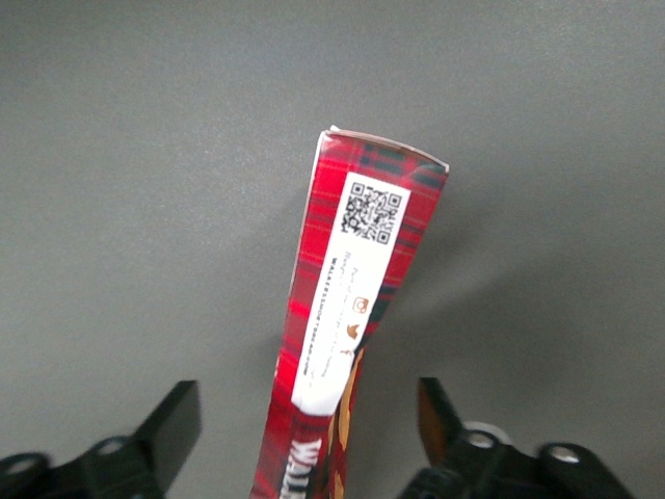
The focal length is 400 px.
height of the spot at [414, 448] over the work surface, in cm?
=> Roughly 0 cm.
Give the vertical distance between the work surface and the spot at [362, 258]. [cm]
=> Roughly 11 cm.
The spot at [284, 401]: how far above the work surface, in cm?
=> Roughly 10 cm.
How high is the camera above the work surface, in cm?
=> Roughly 22 cm.
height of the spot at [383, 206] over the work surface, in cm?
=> Roughly 11 cm.
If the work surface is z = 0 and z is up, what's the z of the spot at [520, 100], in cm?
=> Roughly 0 cm.
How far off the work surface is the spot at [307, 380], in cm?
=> Roughly 10 cm.
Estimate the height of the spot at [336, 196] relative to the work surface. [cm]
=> Roughly 10 cm.
